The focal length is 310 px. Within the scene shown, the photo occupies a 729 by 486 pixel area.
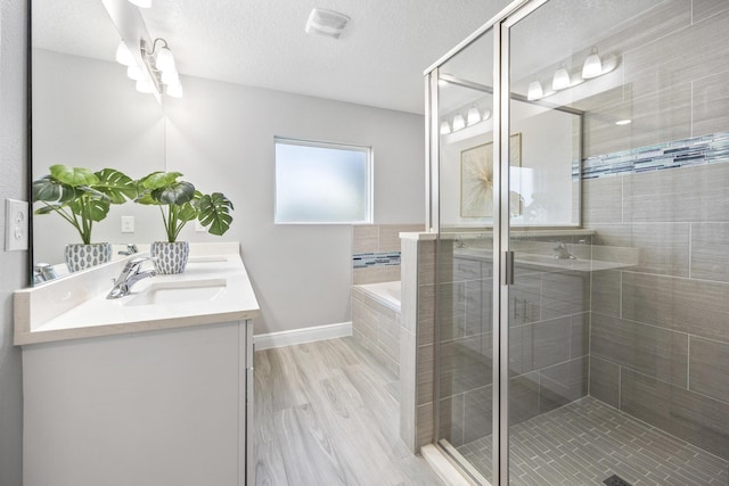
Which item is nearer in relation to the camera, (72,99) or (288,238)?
(72,99)

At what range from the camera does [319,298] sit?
2.95 m

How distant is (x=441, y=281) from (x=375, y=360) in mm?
1313

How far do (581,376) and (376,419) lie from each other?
108 centimetres

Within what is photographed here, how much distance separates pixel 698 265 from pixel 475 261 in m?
0.81

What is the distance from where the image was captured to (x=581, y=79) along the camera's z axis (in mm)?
1386

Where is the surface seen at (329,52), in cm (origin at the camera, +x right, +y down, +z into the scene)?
(-24, -134, 216)

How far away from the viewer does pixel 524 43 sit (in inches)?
48.0

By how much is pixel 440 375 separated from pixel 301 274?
5.64 ft

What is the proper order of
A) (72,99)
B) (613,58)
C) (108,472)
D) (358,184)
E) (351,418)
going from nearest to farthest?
(108,472), (72,99), (613,58), (351,418), (358,184)

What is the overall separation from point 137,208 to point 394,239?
2202 mm

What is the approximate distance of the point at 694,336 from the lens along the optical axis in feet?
4.04

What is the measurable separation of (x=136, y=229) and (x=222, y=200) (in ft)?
1.54

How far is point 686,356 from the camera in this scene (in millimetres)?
1250

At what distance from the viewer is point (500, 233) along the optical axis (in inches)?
47.9

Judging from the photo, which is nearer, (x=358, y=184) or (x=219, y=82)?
(x=219, y=82)

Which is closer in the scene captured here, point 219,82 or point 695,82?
point 695,82

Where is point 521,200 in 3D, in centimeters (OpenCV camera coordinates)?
(64, -17, 125)

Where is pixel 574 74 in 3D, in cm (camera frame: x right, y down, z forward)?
(95, -76, 139)

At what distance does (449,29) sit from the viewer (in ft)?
6.28

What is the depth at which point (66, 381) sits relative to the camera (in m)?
0.74

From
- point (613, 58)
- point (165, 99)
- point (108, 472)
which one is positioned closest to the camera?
point (108, 472)

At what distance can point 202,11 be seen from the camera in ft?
5.78
